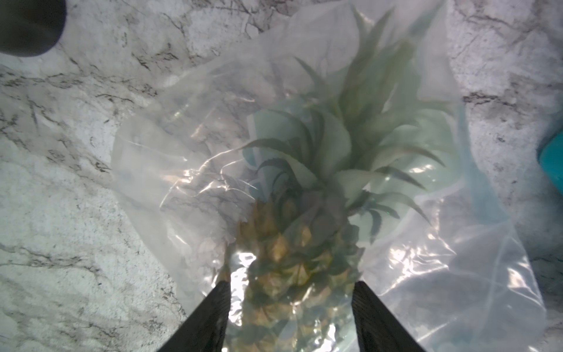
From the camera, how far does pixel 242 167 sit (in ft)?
0.58

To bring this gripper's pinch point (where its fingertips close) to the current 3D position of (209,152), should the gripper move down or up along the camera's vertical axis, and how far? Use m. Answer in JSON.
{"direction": "up", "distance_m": 0.073}

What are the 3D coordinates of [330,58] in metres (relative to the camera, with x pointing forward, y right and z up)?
(0.159, 0.034, 0.092)

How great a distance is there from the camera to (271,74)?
0.16 metres

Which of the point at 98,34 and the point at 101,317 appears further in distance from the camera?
the point at 101,317

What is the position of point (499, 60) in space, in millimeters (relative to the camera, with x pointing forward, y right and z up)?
(163, 176, 92)

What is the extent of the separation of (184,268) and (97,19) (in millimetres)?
210

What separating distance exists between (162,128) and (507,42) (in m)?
0.29

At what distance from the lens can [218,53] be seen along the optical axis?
15.8cm

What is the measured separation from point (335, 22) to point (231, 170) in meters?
0.14

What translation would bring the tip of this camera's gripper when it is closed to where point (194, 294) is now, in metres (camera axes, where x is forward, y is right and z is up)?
(0.111, -0.098, -0.062)

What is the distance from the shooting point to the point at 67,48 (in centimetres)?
15.5

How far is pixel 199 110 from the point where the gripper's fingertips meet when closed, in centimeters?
14.7

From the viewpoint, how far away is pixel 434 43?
6.25 inches

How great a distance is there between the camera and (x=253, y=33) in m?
0.15

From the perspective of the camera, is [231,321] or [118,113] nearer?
[231,321]

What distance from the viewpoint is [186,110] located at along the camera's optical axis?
166 millimetres

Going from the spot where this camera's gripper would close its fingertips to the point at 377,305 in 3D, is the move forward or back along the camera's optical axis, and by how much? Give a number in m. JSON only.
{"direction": "back", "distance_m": 0.020}

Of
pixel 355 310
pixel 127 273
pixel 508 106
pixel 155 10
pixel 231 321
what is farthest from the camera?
pixel 127 273

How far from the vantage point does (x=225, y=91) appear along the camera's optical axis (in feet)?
0.54

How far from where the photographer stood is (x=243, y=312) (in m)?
0.08

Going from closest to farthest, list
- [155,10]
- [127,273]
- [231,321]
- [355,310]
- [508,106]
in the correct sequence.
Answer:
[231,321], [355,310], [155,10], [508,106], [127,273]

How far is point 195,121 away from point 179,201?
72mm

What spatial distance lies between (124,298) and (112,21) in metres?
0.24

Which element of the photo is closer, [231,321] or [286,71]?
[231,321]

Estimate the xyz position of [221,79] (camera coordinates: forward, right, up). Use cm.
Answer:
(16.2, -5.4, 7.7)

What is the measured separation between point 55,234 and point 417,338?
1.272ft
